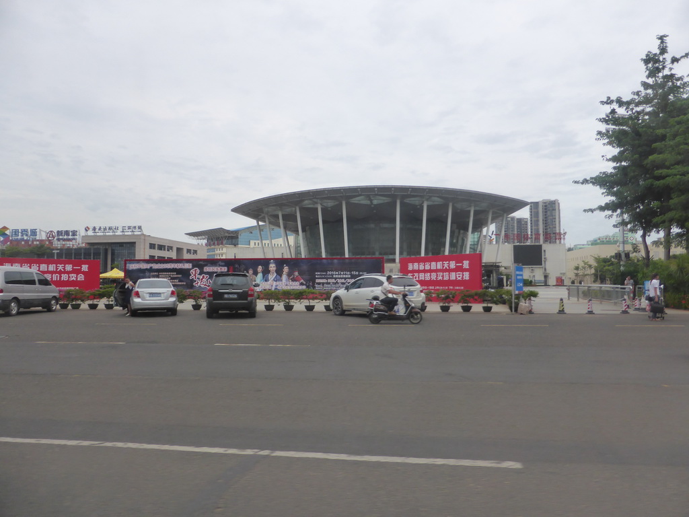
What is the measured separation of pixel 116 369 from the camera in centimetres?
842

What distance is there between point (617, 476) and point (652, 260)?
3008cm

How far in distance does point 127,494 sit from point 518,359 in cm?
738

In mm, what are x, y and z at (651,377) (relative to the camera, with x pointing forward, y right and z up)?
(7766, 4573, -1768)

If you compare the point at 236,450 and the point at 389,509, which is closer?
the point at 389,509

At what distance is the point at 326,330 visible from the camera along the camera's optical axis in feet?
47.7

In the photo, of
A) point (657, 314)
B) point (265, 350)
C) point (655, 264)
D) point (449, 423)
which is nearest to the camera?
point (449, 423)

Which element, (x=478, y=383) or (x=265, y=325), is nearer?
(x=478, y=383)

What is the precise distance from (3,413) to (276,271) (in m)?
26.6

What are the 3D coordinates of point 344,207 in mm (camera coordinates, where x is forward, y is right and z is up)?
(61656, 40, 6084)

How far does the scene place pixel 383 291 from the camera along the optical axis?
16.6m

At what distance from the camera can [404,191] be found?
5956 cm

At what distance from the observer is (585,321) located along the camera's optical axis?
57.7ft

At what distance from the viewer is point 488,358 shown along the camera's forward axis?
955cm

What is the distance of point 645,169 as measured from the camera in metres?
30.0

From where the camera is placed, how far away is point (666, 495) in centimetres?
352

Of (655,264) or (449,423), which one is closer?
(449,423)

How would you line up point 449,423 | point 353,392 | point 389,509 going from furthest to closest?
point 353,392 → point 449,423 → point 389,509

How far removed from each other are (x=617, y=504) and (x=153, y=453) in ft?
11.7

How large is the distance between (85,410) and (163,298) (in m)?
14.4

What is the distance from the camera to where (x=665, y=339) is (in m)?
12.3

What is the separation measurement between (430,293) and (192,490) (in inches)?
994

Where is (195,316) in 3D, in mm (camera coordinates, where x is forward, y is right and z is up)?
(20000, -5714, -2231)
